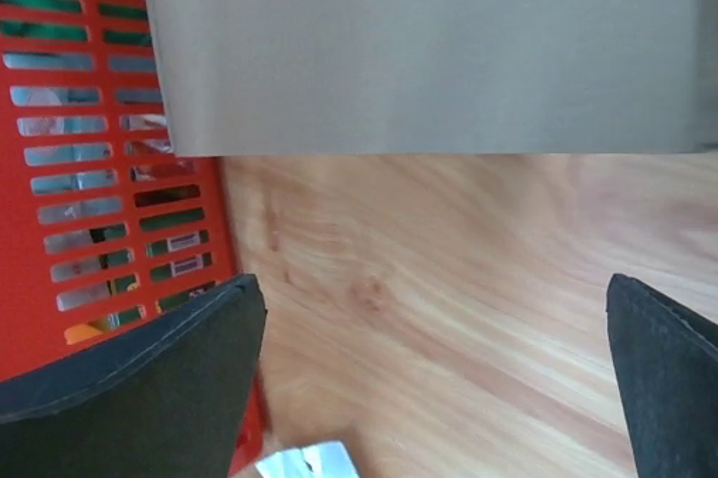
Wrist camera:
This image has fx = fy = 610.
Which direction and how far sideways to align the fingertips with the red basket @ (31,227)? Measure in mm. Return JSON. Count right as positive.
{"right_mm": -192}
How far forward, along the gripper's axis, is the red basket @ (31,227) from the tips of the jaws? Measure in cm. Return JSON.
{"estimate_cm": 10.5}
